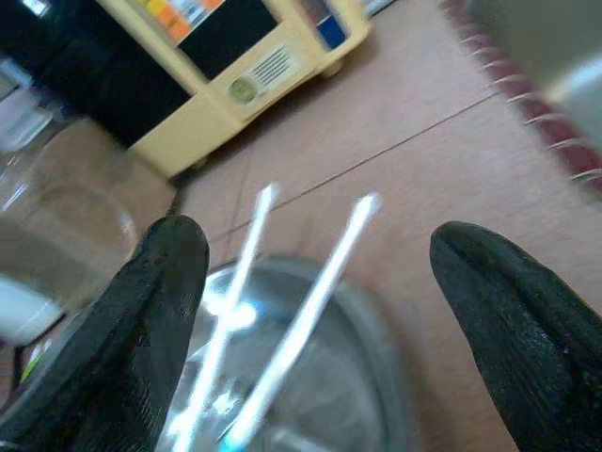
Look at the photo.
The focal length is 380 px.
- How far from the camera would you say pixel x=60, y=19 is?
- 24.7 cm
- Between pixel x=59, y=28 and pixel x=530, y=354, which is further from where the shot was taken?
- pixel x=59, y=28
- Say how far pixel x=480, y=271 is from pixel x=59, y=28.
- 30.3 cm
- Distance of pixel x=60, y=19 relative to pixel x=499, y=273?
- 30.4 cm
